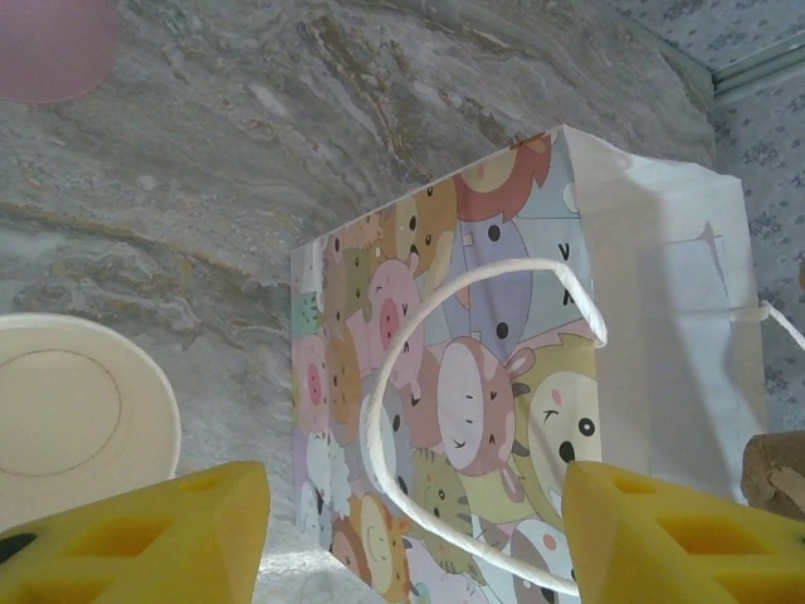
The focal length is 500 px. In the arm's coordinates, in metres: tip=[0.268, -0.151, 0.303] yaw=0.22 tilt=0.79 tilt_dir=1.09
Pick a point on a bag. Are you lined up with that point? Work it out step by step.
Bag: pixel (491, 452)
Spot straight below the gripper: (187, 400)
Gap right in the picture ≈ 0.075 m
Gap up in the picture ≈ -0.010 m
Picture right, in the arm's axes = (cos(yaw), sin(yaw)) = (cos(0.22), sin(0.22)) = (0.976, 0.218)
Picture up, in the arm's axes = (-sin(yaw), cos(yaw)) = (-0.218, 0.976)
Move = gap right × picture right + gap up × picture up = 0.075 × (0.976, 0.218) + (-0.010) × (-0.218, 0.976) = (0.075, 0.007) m
Target = tip + move = (0.268, -0.151) + (0.075, 0.007) = (0.343, -0.144) m
Distance to move = √(0.075² + 0.007²) = 0.075 m
Lined up (within 0.02 m)? 0.075 ≥ 0.02, so no
